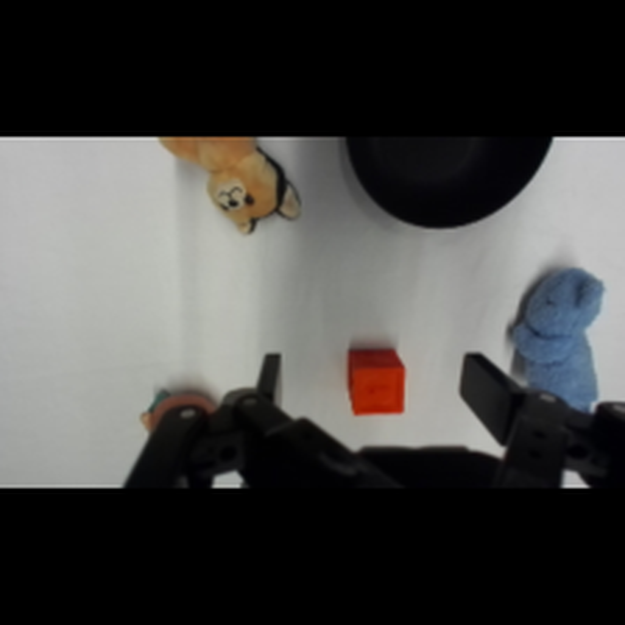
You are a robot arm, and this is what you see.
Prompt: What's the camera's distance to the surface at (x=101, y=230), in cm?
Response: About 37.0 centimetres.

Prompt: What's the camera's distance to the surface at (x=408, y=205), in cm?
Response: About 32.5 centimetres.

Prompt: What's the camera's distance to the surface at (x=238, y=313), in cm?
Response: About 39.9 centimetres.

Prompt: What's the camera's distance to the surface at (x=489, y=202), in cm?
Response: About 30.9 centimetres.

Prompt: What's the camera's distance to the surface at (x=62, y=210), in cm?
Response: About 36.5 centimetres.

Prompt: What's the camera's distance to the surface at (x=386, y=397), in cm?
Response: About 37.3 centimetres.

Prompt: Next, the distance between the surface at (x=408, y=205) and the surface at (x=386, y=397). (in cm)
Response: About 20.4 centimetres.

Prompt: From the camera's point of view, is the surface at (x=101, y=280) more than 20 centimetres away?
Response: Yes.

